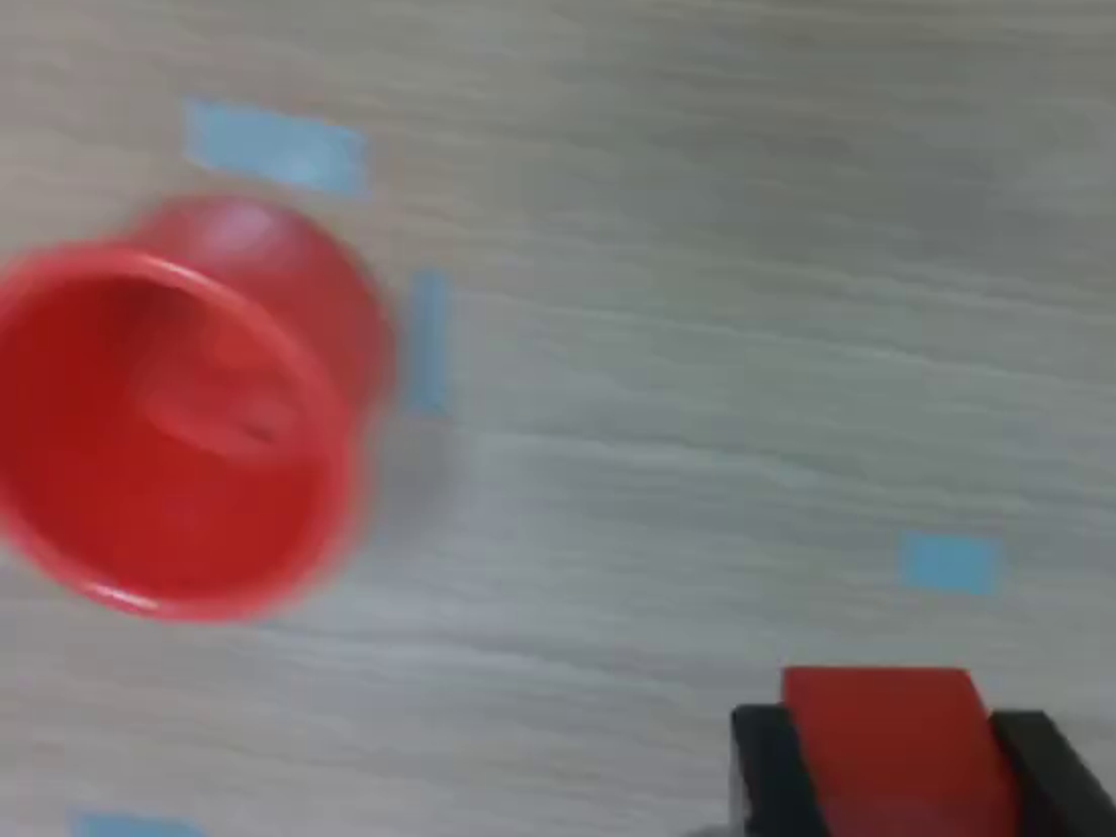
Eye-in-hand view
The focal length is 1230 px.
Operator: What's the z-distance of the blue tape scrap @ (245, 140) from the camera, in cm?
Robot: The blue tape scrap @ (245, 140) sits about 33.0 centimetres away.
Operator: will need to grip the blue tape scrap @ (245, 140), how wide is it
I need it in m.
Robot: Just about 0.018 metres.
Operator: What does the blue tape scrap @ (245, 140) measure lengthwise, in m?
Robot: close to 0.047 metres
